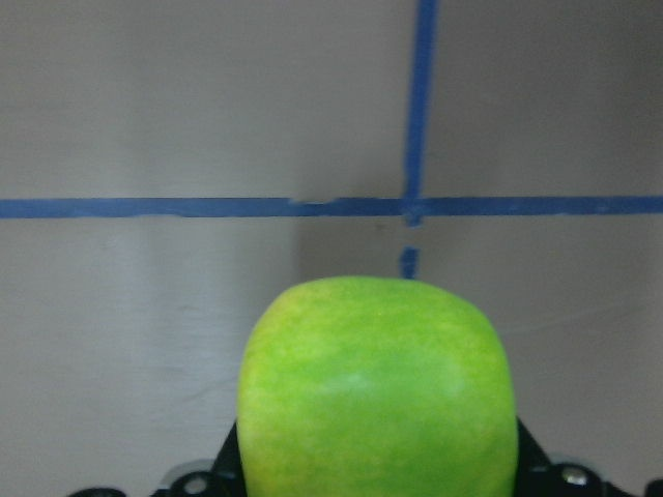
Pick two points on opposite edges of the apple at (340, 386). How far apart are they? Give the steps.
True size ≈ 7.6 cm
Opposite edges: (238, 386), (512, 386)
Size in the image = 512 - 238 = 274 px
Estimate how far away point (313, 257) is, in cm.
26.0
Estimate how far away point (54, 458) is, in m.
0.281
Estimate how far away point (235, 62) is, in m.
0.234
